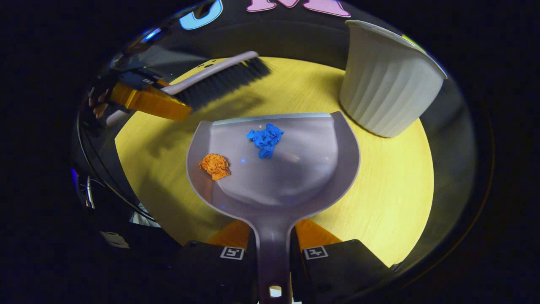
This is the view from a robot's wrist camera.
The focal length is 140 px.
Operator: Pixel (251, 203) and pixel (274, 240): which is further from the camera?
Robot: That's pixel (251, 203).
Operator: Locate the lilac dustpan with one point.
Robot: (295, 172)
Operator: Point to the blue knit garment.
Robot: I don't see the blue knit garment anywhere in the frame.
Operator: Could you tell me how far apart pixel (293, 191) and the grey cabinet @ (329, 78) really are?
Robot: This image doesn't seem to have a grey cabinet in it.
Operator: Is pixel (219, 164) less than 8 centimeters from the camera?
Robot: No
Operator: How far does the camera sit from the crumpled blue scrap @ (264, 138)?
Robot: Roughly 17.3 centimeters from the viewpoint.
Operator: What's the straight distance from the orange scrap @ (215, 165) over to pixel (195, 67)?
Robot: 77.9 centimeters or so.
